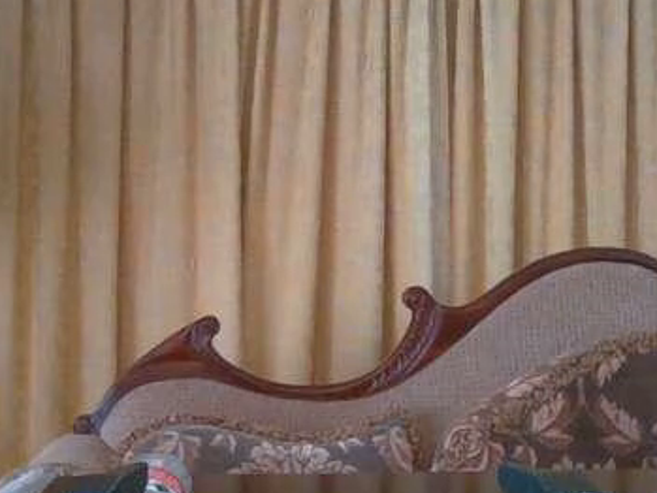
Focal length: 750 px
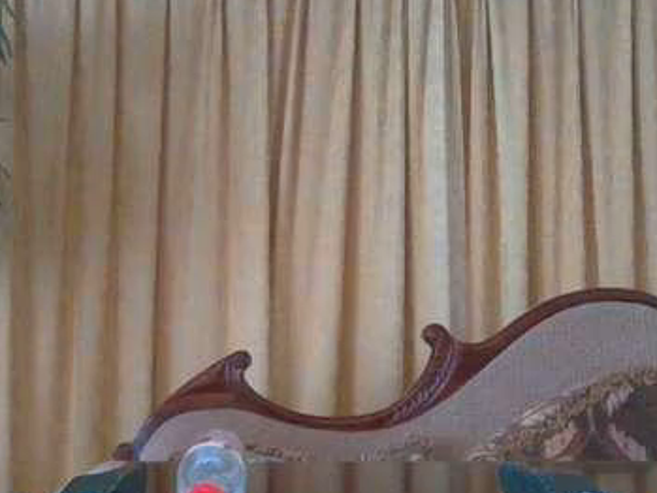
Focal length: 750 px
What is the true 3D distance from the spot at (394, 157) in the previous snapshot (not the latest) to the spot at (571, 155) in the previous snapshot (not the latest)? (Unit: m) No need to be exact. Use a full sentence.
The spot at (394, 157) in the previous snapshot (not the latest) and the spot at (571, 155) in the previous snapshot (not the latest) are 0.6 m apart.
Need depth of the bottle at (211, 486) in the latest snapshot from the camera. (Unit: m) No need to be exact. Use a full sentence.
The distance between the camera and the bottle at (211, 486) in the latest snapshot comes out to 0.6 m.
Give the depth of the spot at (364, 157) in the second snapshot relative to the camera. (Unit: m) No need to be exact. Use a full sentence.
The spot at (364, 157) in the second snapshot has a depth from the camera of 2.7 m.
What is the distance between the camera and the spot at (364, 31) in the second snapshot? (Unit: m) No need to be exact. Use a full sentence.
Looking through the camera, the spot at (364, 31) in the second snapshot is about 2.7 m away.
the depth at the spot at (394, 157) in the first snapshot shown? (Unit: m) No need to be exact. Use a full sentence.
Measured from the camera, the spot at (394, 157) in the first snapshot shown is 2.5 m away.
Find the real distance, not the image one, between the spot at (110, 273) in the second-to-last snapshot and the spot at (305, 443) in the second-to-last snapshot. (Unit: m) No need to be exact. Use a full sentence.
The spot at (110, 273) in the second-to-last snapshot and the spot at (305, 443) in the second-to-last snapshot are 1.0 m apart.
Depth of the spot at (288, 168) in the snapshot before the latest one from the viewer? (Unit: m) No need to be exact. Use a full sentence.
The estimated depth of the spot at (288, 168) in the snapshot before the latest one from the camera is 2.5 m.
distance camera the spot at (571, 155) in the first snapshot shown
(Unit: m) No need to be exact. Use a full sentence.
The distance between the camera and the spot at (571, 155) in the first snapshot shown comes out to 2.6 m.
